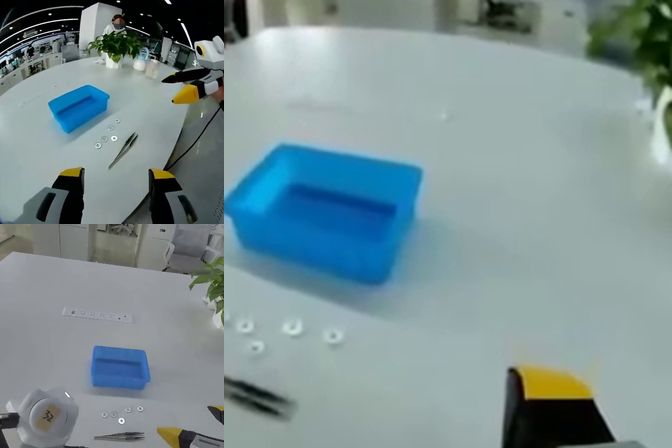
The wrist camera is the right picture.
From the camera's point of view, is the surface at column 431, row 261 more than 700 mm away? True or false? false
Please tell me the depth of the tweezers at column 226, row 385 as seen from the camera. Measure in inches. The camera is 8.5 in from the tweezers at column 226, row 385.
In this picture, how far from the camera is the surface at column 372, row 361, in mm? 260 mm or so.
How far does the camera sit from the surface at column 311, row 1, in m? The camera is 2.697 m from the surface at column 311, row 1.
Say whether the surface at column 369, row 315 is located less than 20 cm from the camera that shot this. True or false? false
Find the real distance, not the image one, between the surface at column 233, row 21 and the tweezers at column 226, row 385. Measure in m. The distance is about 2.267 m.
